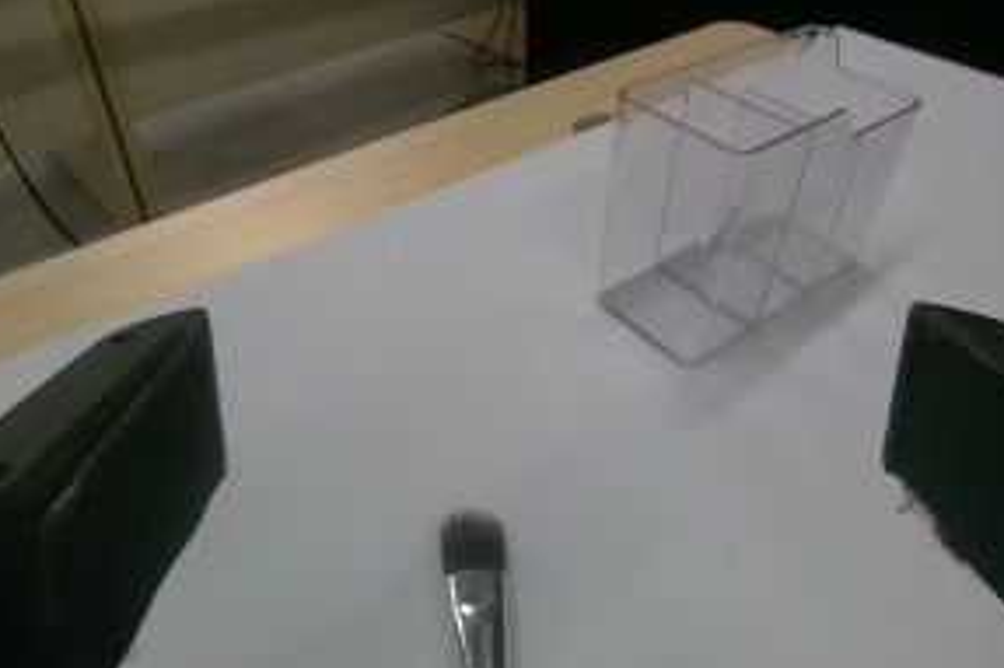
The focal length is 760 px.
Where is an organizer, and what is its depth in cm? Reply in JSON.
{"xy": [771, 229], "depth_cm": 28.7}
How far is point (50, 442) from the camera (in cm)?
6.2
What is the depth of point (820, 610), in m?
0.232
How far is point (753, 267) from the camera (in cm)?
29.5
